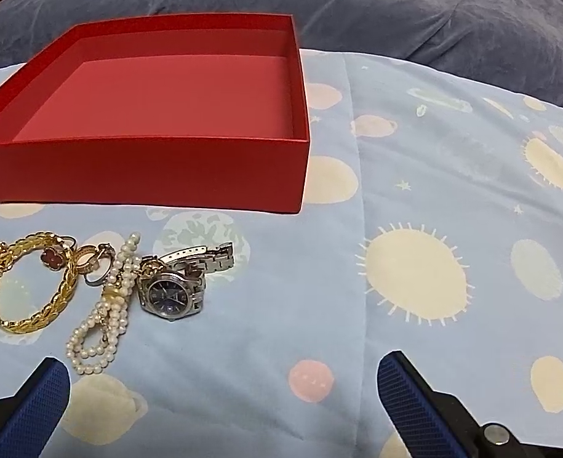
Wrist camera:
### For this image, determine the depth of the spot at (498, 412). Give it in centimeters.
approx. 14.3 centimetres

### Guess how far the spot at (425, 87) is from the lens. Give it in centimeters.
approx. 34.6 centimetres

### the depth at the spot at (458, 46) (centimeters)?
approx. 74.3 centimetres

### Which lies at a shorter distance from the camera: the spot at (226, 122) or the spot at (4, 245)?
the spot at (4, 245)

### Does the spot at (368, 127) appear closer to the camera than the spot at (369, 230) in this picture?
no

